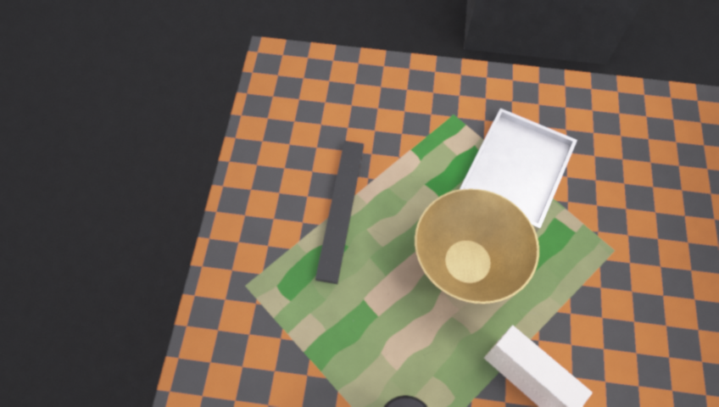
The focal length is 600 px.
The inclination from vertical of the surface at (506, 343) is 90 degrees.
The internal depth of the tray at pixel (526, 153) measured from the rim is 14 mm.
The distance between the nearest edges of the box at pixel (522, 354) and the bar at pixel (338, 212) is 232 mm.
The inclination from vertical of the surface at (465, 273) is 90 degrees.
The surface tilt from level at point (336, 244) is 0 degrees.
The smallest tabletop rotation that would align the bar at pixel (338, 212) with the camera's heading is 8 degrees.
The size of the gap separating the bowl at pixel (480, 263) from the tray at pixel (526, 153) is 34 mm.
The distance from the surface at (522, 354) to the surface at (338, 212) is 341 mm.
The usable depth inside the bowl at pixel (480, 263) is 72 mm.
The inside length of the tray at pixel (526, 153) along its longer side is 166 mm.
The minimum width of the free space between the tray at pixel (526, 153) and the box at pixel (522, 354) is 182 mm.
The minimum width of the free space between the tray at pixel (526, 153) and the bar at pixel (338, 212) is 160 mm.
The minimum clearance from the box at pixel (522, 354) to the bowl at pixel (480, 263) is 36 mm.
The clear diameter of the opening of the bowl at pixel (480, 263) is 168 mm.
